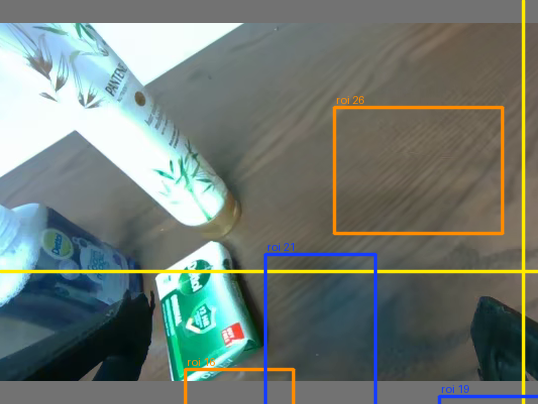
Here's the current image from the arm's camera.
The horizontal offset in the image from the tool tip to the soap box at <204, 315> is 7.0 cm left.
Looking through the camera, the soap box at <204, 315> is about 21.4 cm away.
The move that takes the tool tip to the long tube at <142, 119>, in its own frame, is 10.7 cm left, 3.4 cm up and 13.7 cm forward.
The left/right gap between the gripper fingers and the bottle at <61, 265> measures 16.1 cm left.
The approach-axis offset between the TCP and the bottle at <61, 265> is 10.0 cm.
